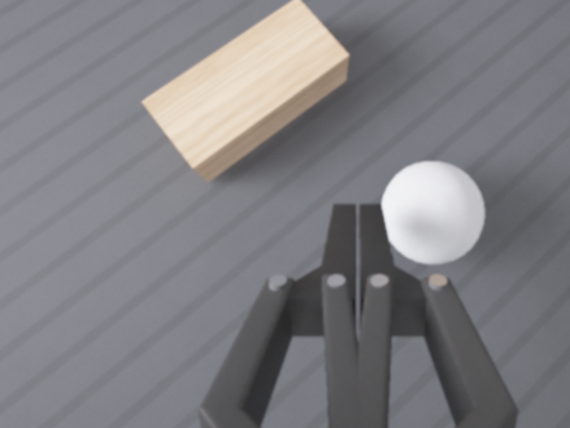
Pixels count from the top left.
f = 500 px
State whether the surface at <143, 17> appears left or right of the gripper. left
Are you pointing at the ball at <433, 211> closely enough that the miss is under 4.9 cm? yes
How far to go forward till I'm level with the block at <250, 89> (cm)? 4.9 cm
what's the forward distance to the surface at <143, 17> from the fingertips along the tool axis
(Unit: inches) 3.8 in
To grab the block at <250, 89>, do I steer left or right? left
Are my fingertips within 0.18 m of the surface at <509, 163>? yes
